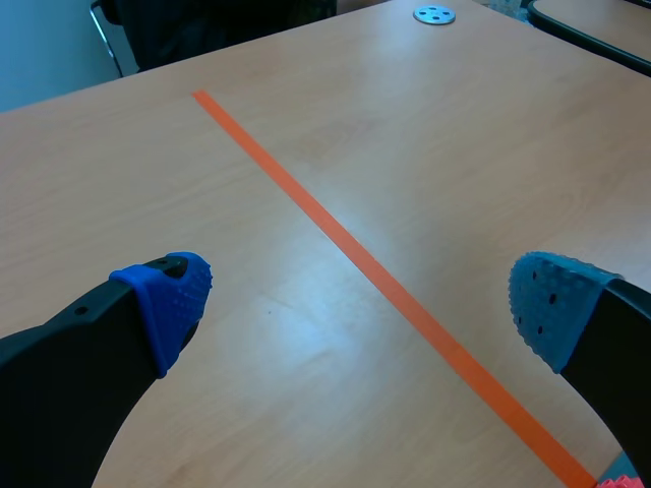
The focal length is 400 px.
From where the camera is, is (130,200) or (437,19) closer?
(130,200)

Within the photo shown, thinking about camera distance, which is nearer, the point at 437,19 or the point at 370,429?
the point at 370,429

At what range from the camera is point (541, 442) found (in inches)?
10.85

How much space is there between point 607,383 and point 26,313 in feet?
1.280

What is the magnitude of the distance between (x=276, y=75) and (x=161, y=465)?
0.470 m

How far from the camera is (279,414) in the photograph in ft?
0.930

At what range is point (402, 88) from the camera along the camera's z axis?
525 mm

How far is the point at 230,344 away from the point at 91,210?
20.7 cm

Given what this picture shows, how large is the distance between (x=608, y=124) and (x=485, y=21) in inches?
11.12

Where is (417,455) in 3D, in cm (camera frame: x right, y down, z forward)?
(6.0, 13.9, 26.9)

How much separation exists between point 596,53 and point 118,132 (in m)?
0.758

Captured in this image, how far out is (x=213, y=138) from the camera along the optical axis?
457 millimetres

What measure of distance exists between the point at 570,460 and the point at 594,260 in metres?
0.187

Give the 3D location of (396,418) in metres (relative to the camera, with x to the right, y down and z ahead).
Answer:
(0.048, 0.119, 0.283)

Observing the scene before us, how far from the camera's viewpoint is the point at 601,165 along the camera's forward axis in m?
0.447

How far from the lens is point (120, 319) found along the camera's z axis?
0.080 meters

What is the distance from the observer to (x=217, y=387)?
293mm

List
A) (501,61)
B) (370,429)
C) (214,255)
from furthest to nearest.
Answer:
1. (501,61)
2. (214,255)
3. (370,429)

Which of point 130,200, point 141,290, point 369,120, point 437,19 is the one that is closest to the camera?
point 141,290

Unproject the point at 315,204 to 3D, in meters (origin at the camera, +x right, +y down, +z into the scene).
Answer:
(-0.013, -0.047, 0.402)

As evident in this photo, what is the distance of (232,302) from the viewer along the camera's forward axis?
335mm

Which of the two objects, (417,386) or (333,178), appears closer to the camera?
(417,386)

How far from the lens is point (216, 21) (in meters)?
0.753
